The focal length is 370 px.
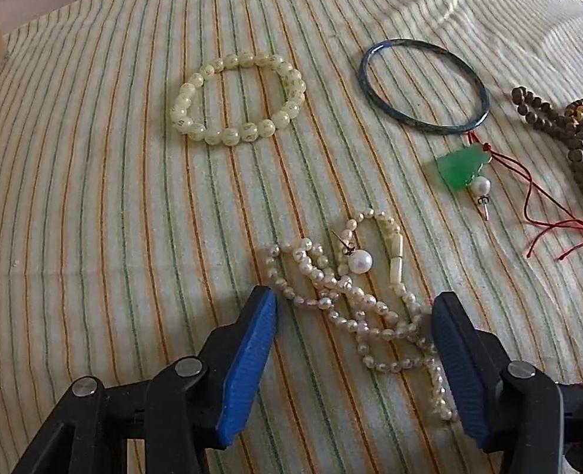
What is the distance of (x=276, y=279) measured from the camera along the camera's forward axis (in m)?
0.123

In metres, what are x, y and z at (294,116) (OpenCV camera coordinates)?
(0.000, -0.051, 0.151)

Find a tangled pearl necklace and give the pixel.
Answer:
(349, 300)

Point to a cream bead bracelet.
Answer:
(237, 99)

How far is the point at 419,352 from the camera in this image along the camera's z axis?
4.47 inches

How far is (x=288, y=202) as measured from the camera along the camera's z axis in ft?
0.444

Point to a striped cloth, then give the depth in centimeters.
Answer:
[112, 188], 13.6 centimeters

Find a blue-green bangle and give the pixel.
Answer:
(423, 87)

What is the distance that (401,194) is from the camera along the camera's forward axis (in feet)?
0.456

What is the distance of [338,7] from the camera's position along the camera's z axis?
0.192 metres

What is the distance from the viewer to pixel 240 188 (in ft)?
0.450

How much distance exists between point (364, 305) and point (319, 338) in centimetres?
1.9

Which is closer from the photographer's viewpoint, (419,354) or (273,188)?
(419,354)

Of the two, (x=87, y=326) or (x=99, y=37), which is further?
(x=99, y=37)

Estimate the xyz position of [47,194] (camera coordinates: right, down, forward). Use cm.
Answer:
(-10.8, -1.6, 13.4)

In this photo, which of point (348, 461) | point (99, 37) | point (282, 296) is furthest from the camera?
point (99, 37)

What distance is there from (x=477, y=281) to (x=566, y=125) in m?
0.115

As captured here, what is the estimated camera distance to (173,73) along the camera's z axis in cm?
16.3

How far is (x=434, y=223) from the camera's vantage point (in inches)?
5.29

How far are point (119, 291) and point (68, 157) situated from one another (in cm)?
7.1
